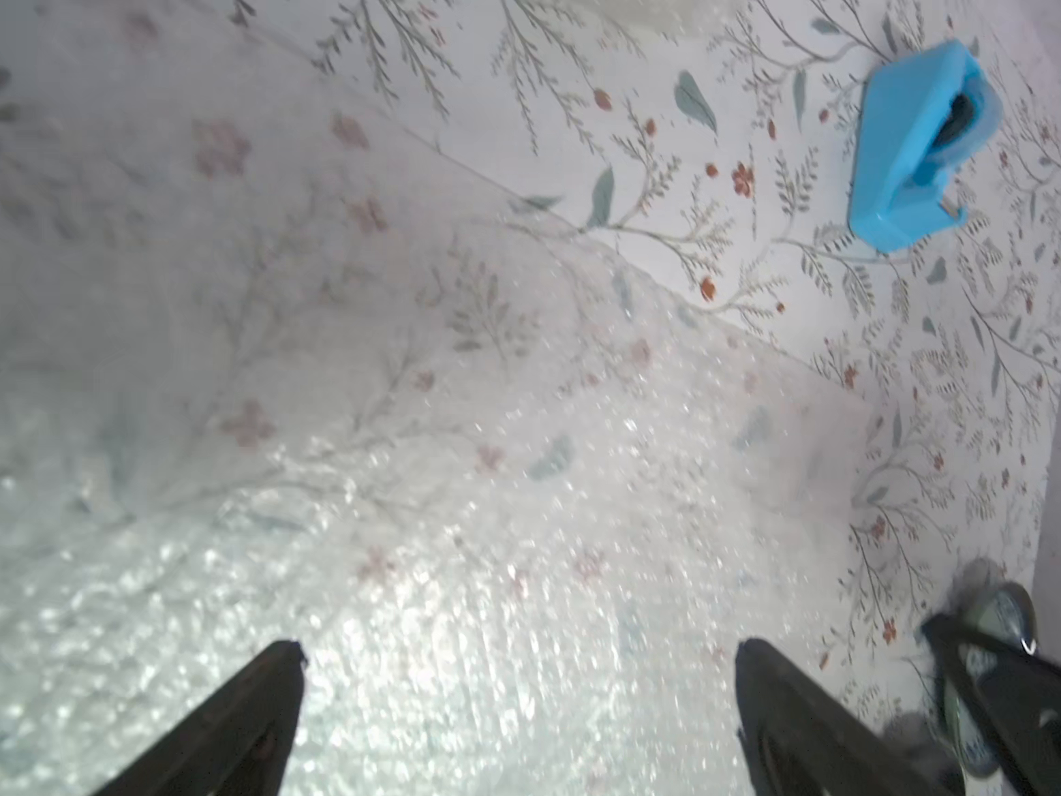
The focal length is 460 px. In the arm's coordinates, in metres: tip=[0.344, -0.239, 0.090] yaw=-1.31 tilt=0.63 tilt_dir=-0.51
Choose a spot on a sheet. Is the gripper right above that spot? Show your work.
Sheet: at (403, 529)
Spot straight below the gripper: (437, 544)
Error right in the picture: about -0.012 m
Error up in the picture: about 0.007 m
Picture right, in the arm's axes = (cos(yaw), sin(yaw)) = (cos(-1.31), sin(-1.31)) = (0.258, -0.966)
Picture up, in the arm's axes = (-sin(yaw), cos(yaw)) = (0.966, 0.258)
Move = error right * picture right + error up * picture up = -0.012 * (0.258, -0.966) + 0.007 * (0.966, 0.258) = (0.004, 0.013) m
Goal = tip + move = (0.344, -0.239) + (0.004, 0.013) = (0.348, -0.226) m
Distance to move = sqrt(0.004^2 + 0.013^2) = 0.014 m
Lined up (within 0.02 m)? 0.014 < 0.02, so yes
